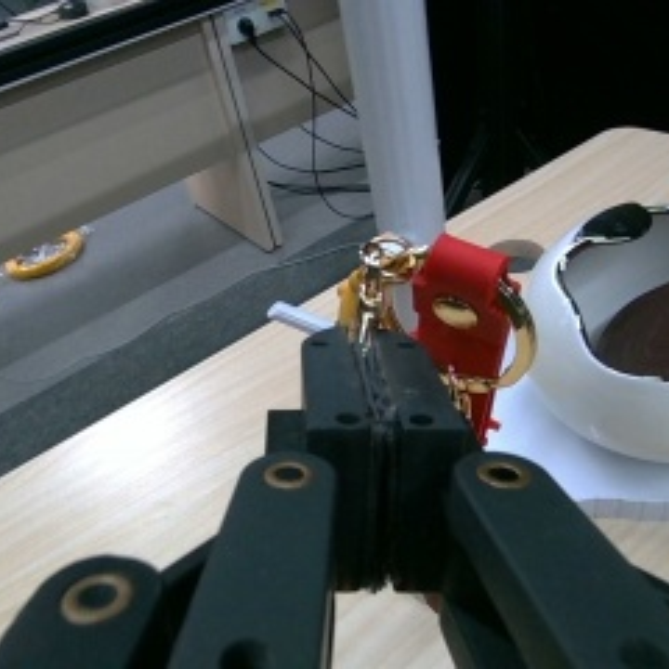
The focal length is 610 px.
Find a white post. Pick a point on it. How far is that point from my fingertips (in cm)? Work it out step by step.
Where the fingertips would meet: at (360, 375), depth ≈ 11.4 cm
White post: at (394, 112), depth ≈ 16.3 cm
Ahead = object depth − fingertip depth = 16.3 − 11.4 = 4.9 cm
Right of the fingertips ≈ 1.3 cm
Down from the fingertips ≈ -6.7 cm
Total distance = √(ahead² + right² + down²) = √(4.9² + 1.3² + (-6.7)²) = 8.4 cm
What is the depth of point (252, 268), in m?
1.850
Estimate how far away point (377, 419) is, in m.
0.086
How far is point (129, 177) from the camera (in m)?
1.543
